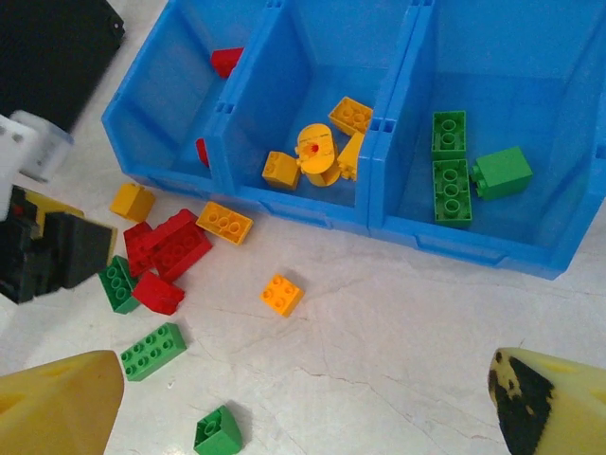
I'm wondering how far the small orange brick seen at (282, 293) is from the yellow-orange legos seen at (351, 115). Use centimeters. 21.1 centimeters.
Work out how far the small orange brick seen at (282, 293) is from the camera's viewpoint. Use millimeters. 368 millimeters.
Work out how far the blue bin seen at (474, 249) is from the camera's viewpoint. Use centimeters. 30.3 centimeters.
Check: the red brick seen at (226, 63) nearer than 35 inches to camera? Yep.
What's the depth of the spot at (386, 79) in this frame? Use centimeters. 31.4 centimeters.
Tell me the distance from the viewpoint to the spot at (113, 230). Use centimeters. 32.0 centimeters.
